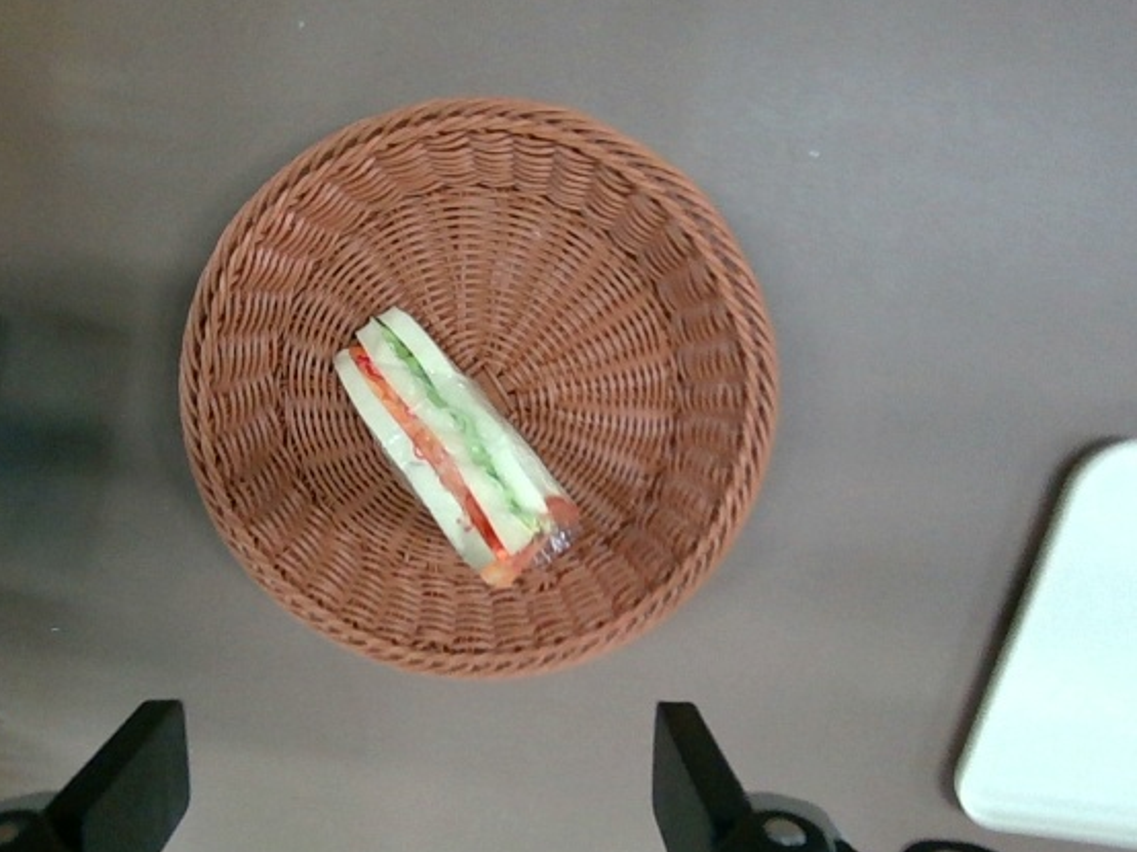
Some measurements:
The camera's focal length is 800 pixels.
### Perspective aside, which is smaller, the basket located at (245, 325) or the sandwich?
the sandwich

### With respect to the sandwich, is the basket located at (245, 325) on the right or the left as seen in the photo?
left

